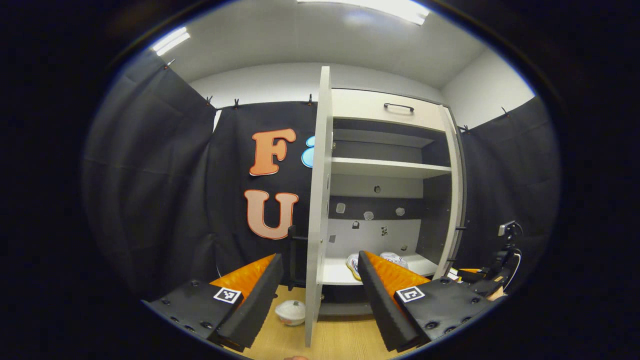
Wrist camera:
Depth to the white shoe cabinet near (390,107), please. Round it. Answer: approx. 50cm
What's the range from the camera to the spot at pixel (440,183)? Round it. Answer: approx. 57cm
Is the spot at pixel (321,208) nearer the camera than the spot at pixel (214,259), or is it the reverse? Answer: the spot at pixel (321,208)
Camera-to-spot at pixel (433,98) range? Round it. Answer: approx. 113cm
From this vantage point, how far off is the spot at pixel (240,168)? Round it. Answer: approx. 85cm
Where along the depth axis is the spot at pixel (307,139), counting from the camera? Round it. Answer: approx. 87cm
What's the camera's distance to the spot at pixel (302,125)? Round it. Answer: approx. 89cm
